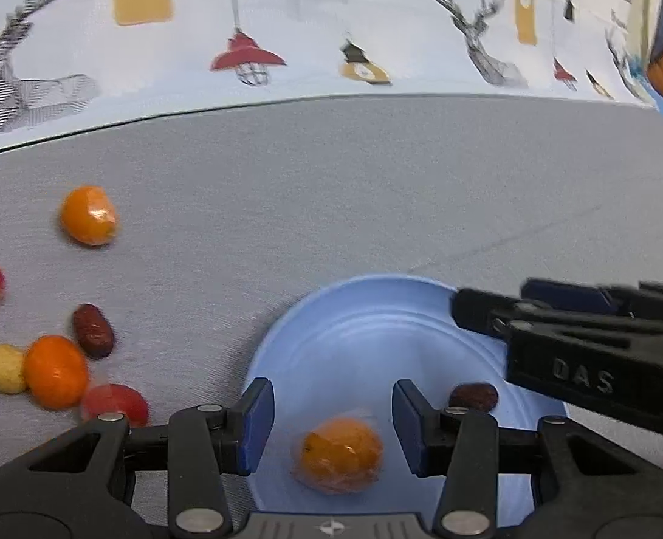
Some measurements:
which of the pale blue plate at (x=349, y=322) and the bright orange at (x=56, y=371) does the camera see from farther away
My answer is the pale blue plate.
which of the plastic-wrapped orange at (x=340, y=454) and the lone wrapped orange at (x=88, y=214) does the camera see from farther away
My answer is the lone wrapped orange.
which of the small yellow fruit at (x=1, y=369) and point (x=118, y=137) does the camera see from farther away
My answer is point (x=118, y=137).
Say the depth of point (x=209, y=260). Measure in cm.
Around 28.1 cm.
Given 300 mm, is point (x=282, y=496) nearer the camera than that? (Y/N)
Y
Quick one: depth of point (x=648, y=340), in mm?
I'd estimate 111 mm.
